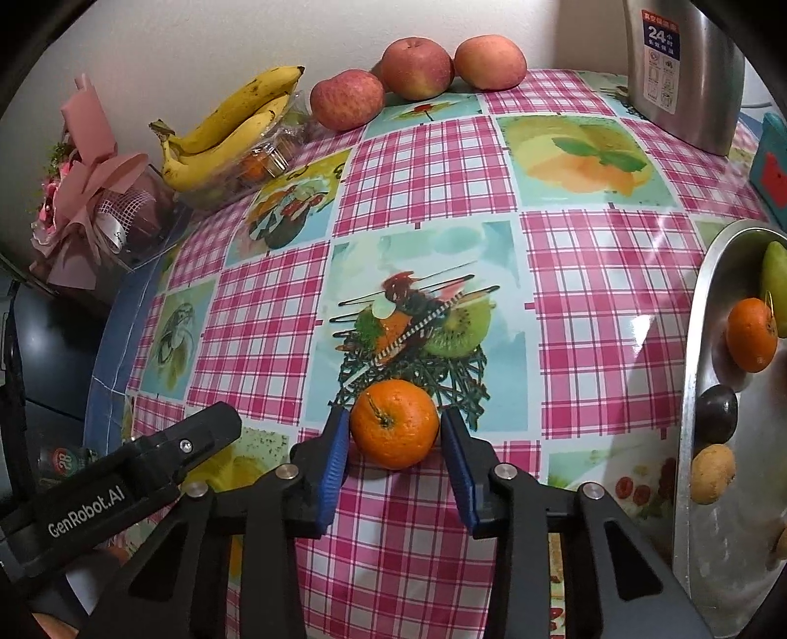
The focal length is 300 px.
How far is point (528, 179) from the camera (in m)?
0.159
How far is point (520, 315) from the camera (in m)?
0.134
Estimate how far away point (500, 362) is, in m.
0.131
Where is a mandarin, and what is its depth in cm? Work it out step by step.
Position in the image: (393, 423)
Endpoints: (374, 383), (415, 464)
Size in the image = sqrt((415 - 374)**2 + (464 - 383)**2) = 91 px
Physical size ~ 3.6 cm
Depth = focal length * physical size / size in the image = 300 * 3.6 / 91 = 11.9 cm
